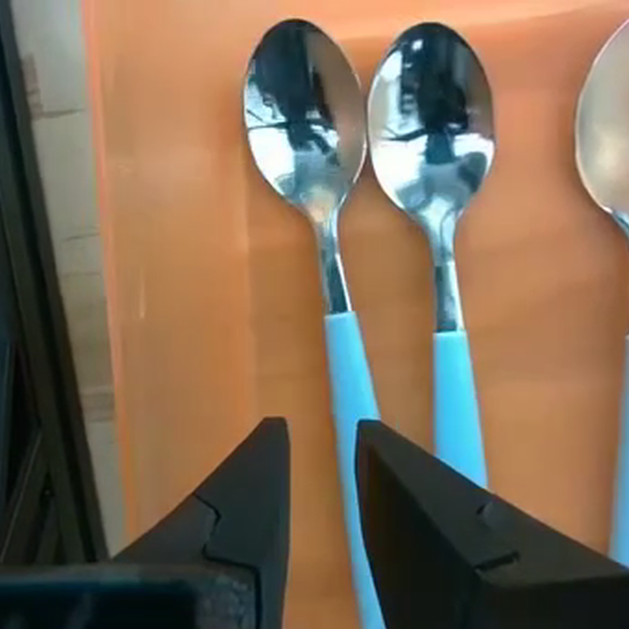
> To shove the orange tray at (208, 243) toward the middle of the image, which side of it do you press on, right or left?
left
> If someone blew on the orange tray at (208, 243) from the side facing the middle of the photo, which way would it drift in the image, left or right?
left
